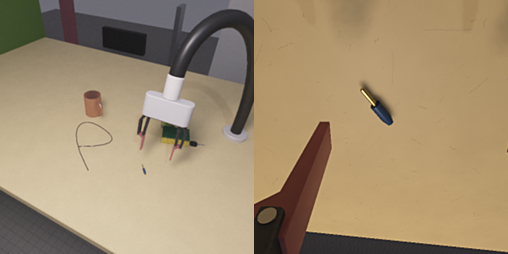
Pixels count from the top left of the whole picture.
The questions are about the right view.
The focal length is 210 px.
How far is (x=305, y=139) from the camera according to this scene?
209 millimetres

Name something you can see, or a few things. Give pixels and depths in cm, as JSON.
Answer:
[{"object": "plug", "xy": [377, 108], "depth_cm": 16.8}]

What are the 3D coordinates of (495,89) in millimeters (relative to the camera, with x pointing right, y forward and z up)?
(86, 162, 29)

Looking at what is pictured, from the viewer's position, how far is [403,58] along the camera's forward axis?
146 mm

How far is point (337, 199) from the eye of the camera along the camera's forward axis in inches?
11.10

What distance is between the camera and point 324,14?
0.126 metres

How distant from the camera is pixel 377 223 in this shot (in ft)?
1.055

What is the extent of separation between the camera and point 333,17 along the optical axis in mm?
127

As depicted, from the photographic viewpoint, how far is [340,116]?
0.186 meters

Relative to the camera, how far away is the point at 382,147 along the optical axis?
212 mm
